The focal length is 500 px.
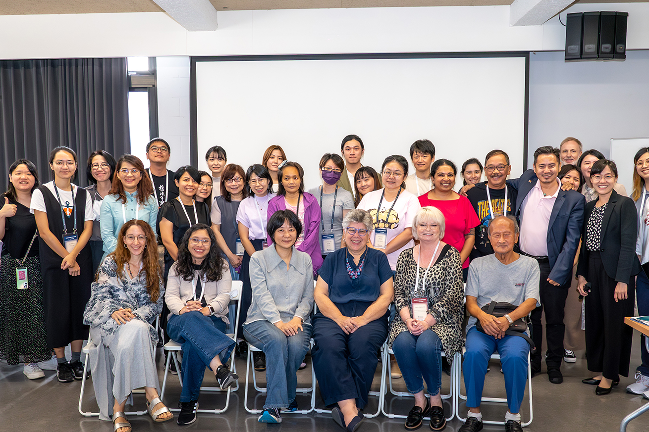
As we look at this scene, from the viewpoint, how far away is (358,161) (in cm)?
409

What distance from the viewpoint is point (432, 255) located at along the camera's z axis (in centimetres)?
300

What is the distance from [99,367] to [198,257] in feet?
2.81

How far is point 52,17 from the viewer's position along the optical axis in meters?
5.60

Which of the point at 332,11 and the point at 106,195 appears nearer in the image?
the point at 106,195

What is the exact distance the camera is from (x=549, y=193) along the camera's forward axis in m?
3.53

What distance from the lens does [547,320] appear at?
3601 millimetres

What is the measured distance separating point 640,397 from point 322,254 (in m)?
2.34

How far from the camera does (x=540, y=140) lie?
5.70 meters

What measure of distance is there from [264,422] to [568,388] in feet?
6.91

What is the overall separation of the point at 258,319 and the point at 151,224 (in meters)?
1.18

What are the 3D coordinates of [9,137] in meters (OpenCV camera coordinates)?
(-3.67, -0.91, 5.81)

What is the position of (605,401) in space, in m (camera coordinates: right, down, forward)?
(1.82, 1.20, 3.16)

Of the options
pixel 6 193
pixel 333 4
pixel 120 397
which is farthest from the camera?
pixel 333 4

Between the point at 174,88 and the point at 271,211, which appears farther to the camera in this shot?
the point at 174,88

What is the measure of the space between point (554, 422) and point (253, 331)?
6.06 ft

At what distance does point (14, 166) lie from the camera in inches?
141

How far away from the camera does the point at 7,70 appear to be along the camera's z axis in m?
5.78

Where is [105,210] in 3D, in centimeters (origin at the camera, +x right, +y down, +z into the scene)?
(-153, -4, 345)

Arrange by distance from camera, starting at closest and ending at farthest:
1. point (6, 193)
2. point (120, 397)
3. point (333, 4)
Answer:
point (120, 397), point (6, 193), point (333, 4)

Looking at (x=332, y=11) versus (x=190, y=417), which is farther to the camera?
(x=332, y=11)

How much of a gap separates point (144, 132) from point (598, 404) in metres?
5.23

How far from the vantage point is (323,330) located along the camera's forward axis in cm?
292
